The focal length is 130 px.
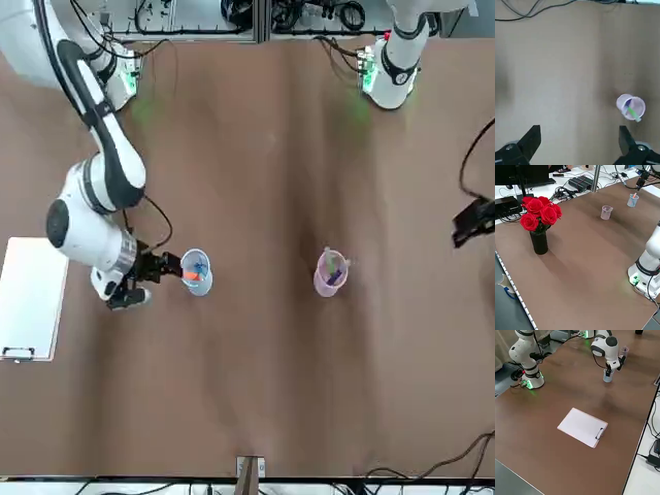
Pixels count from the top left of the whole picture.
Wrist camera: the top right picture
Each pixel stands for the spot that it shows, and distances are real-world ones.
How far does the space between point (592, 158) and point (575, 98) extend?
11.55 inches

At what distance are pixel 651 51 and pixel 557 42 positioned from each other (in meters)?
0.418

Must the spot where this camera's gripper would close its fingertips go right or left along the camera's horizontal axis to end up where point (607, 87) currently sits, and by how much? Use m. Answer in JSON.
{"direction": "right", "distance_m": 0.131}

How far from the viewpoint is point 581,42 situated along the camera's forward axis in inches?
22.78

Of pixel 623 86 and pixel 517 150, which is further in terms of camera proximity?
pixel 623 86

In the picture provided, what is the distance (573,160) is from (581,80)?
0.375 meters

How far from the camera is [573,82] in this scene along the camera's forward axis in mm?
593

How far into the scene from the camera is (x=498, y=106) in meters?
0.609

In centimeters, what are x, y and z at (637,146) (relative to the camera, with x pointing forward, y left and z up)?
(9.4, -4.5, -4.7)

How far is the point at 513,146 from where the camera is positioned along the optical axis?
3.97 inches

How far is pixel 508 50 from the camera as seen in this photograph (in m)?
0.591

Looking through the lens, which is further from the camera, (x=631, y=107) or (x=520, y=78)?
(x=520, y=78)

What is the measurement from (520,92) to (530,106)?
0.249 feet

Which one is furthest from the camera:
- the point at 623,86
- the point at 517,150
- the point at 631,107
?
the point at 623,86

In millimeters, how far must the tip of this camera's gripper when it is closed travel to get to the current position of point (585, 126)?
476

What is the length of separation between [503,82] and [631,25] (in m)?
0.607

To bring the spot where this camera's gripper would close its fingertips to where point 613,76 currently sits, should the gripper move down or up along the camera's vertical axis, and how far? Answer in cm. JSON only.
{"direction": "up", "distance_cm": 8.1}

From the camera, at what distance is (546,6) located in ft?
1.880

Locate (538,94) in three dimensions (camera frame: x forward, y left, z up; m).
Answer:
(0.601, 0.169, -0.056)

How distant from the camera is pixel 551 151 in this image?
61.7 cm

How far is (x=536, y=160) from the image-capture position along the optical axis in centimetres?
62.2

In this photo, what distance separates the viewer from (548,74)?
59.3 cm

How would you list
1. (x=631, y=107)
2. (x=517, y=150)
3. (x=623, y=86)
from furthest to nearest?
(x=623, y=86) → (x=631, y=107) → (x=517, y=150)

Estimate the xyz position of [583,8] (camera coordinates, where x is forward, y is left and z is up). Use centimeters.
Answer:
(56.9, -2.5, 31.3)

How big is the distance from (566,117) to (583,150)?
17.7 cm

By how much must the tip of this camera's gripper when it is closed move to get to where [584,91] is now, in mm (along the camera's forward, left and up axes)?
(439, -28, 14)

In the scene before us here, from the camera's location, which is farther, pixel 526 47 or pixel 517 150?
pixel 526 47
